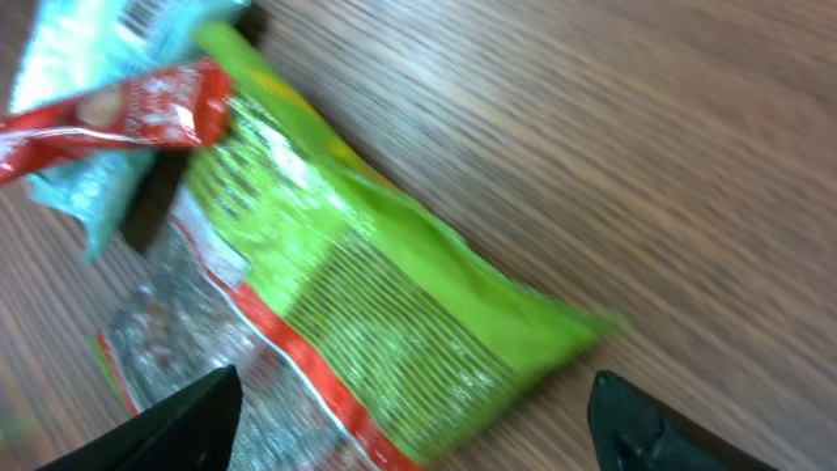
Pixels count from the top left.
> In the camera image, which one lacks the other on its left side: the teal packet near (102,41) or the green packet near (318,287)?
The teal packet.
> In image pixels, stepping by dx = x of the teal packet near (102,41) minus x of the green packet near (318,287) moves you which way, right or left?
Left.
